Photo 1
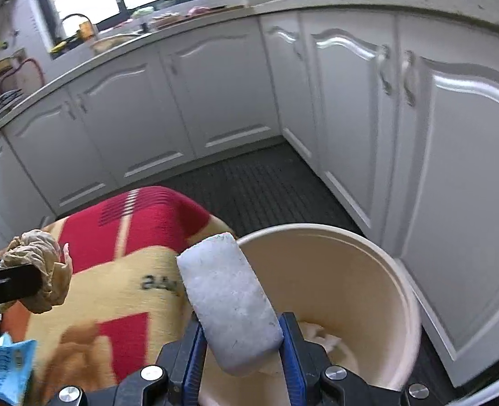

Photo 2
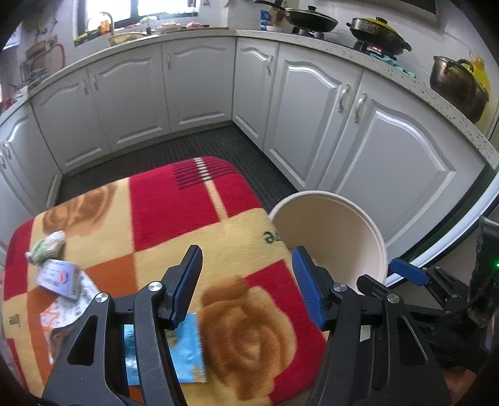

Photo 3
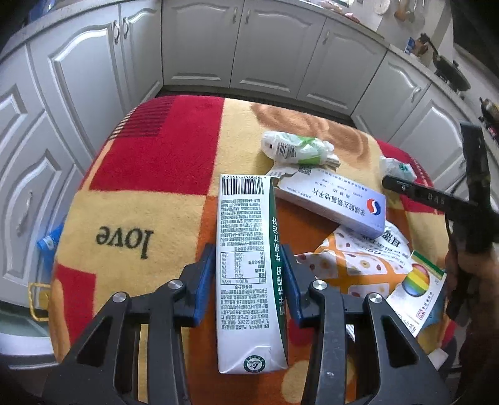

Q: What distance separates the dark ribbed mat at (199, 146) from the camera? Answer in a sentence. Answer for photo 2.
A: The depth of the dark ribbed mat at (199, 146) is 122.0 cm.
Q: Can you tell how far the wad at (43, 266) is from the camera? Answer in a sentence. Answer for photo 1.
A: From where the picture was taken, the wad at (43, 266) is about 12.6 cm away.
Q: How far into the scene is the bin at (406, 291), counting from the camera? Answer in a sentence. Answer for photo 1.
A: The range from the camera to the bin at (406, 291) is 25.6 cm.
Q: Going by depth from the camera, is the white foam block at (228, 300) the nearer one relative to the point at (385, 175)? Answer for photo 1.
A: Yes
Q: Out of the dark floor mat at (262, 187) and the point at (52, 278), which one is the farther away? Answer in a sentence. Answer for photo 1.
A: Between the dark floor mat at (262, 187) and the point at (52, 278), the object deeper in the scene is the dark floor mat at (262, 187).
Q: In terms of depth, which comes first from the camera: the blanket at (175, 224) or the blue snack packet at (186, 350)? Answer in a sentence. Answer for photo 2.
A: In the comparison between the blanket at (175, 224) and the blue snack packet at (186, 350), the closer to the camera is the blue snack packet.
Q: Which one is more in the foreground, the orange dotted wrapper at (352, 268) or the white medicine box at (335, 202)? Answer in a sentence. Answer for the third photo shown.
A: Between the orange dotted wrapper at (352, 268) and the white medicine box at (335, 202), the one that comes first in depth is the orange dotted wrapper.
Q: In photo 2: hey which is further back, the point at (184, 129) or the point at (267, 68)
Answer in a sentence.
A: Between the point at (184, 129) and the point at (267, 68), the more distant from the lens is the point at (184, 129).
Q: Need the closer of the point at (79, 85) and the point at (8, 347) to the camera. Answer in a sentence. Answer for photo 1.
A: When the point at (79, 85) and the point at (8, 347) are compared by distance to the camera, the closer is the point at (8, 347).
